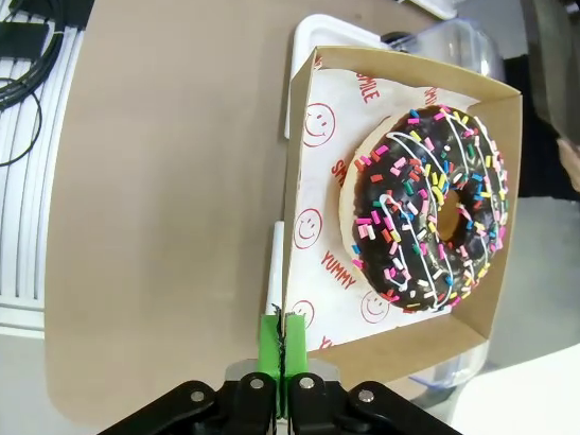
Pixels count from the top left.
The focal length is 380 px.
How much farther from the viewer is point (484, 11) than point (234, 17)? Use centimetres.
163.7 cm
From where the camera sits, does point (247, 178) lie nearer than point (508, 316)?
yes
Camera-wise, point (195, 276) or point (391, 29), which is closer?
point (195, 276)
